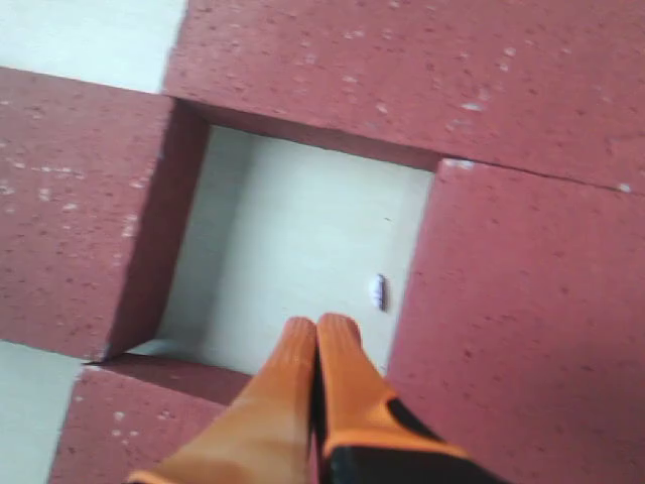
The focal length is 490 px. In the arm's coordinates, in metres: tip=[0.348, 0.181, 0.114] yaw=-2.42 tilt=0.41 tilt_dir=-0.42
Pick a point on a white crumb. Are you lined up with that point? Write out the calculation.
White crumb: at (380, 292)
Going straight down, the gripper lands at: (360, 287)
Gap right in the picture ≈ 0.010 m
Gap up in the picture ≈ -0.002 m
Picture right, in the arm's axes = (cos(yaw), sin(yaw)) = (cos(-2.42), sin(-2.42)) = (-0.751, -0.661)
Picture up, in the arm's axes = (-sin(yaw), cos(yaw)) = (0.661, -0.751)
Move = gap right × picture right + gap up × picture up = 0.010 × (-0.751, -0.661) + (-0.002) × (0.661, -0.751) = (-0.009, -0.005) m
Goal = tip + move = (0.348, 0.181) + (-0.009, -0.005) = (0.339, 0.176) m
Distance to move = √((-0.009)² + (-0.005)²) = 0.010 m
Lined up (within 0.02 m)? 0.010 < 0.02, so yes
